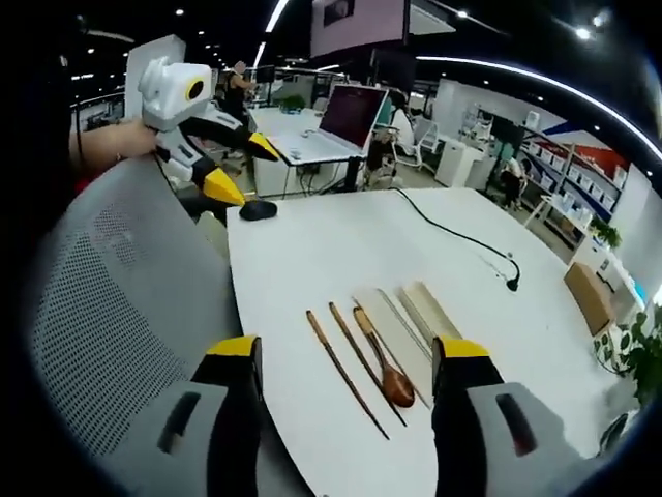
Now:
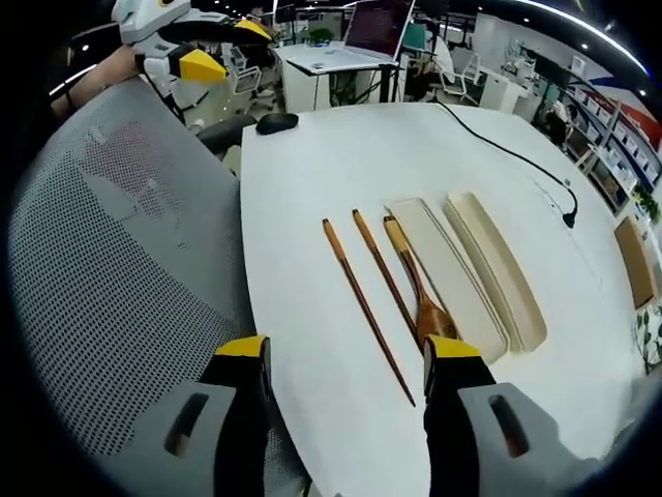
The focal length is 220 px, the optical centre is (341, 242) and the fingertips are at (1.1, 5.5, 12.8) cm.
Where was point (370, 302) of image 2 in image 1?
[348, 373]
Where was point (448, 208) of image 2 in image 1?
[402, 296]
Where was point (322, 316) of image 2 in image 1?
[314, 384]
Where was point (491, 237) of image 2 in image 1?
[438, 316]
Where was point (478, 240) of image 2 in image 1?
[426, 320]
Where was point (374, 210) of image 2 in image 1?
[345, 301]
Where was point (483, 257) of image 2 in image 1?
[431, 332]
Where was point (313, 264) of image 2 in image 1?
[303, 346]
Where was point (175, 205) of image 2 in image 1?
[178, 287]
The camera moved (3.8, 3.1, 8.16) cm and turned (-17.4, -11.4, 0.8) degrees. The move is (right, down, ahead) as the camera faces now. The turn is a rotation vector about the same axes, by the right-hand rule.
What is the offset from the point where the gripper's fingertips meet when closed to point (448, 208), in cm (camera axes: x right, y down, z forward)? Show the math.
Match in image 1: (402, 296)
Lens distortion: too large to triangulate
Depth ≈ 28.9 cm
Right of the camera ≈ 15.5 cm
Down from the camera ≈ -4.9 cm
Offset = (right, down, depth) - fingertips = (15.5, -4.9, 28.9) - (1.1, 5.5, 12.8) = (14.4, -10.4, 16.1) cm
Would the fingertips close on that exact spot? no
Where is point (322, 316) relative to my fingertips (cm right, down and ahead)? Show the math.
Match in image 1: (314, 384)
Lens distortion: too large to triangulate
Depth ≈ 20.7 cm
Right of the camera ≈ -1.9 cm
Down from the camera ≈ 7.3 cm
Offset = (right, down, depth) - fingertips = (-1.9, 7.3, 20.7) - (1.1, 5.5, 12.8) = (-3.0, 1.8, 7.9) cm
Would the fingertips close on that exact spot? no
